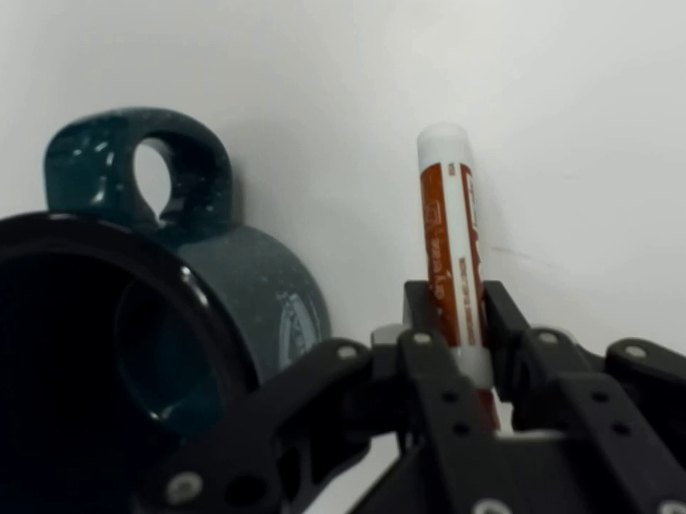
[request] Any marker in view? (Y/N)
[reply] Y
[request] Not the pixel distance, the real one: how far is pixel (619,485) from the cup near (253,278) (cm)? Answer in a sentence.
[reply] It comes to 10.4 cm.
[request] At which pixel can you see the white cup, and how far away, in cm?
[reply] I don't see any white cup in this image.
